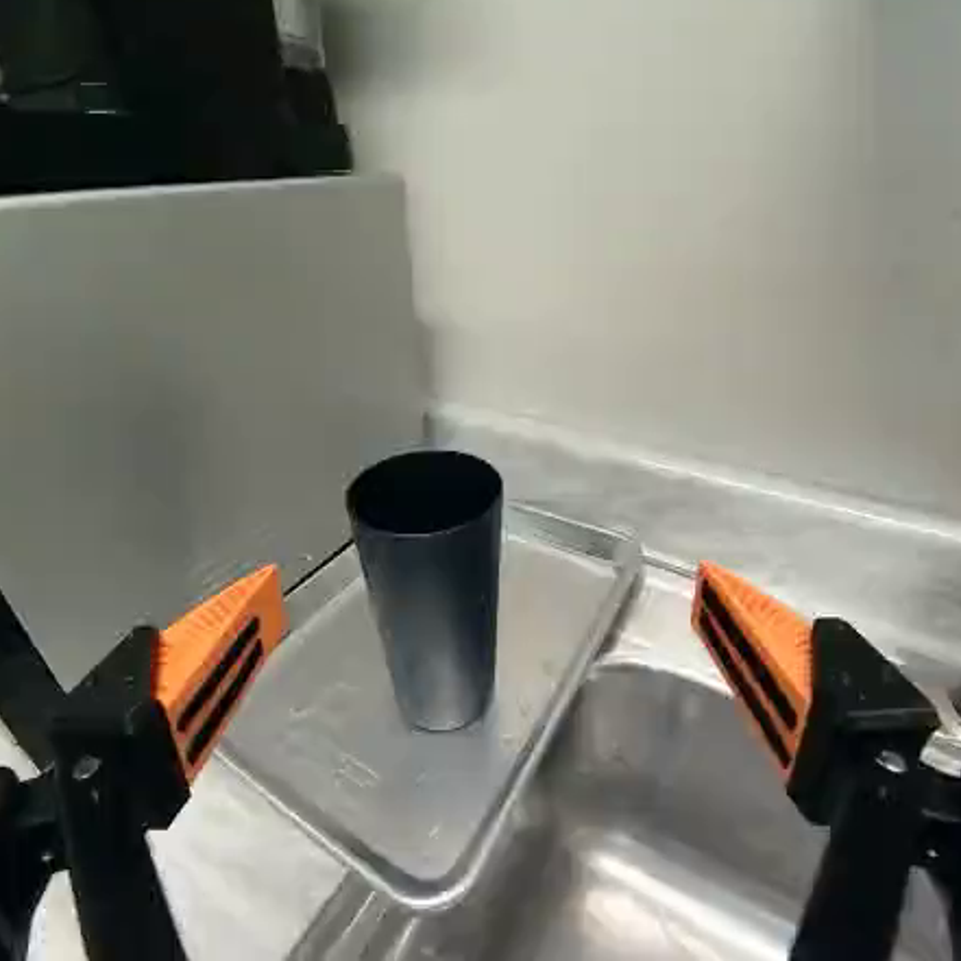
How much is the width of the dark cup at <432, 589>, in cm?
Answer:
About 7.4 centimeters, judging by the image.
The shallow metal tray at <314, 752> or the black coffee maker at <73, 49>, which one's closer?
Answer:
The black coffee maker is closest.
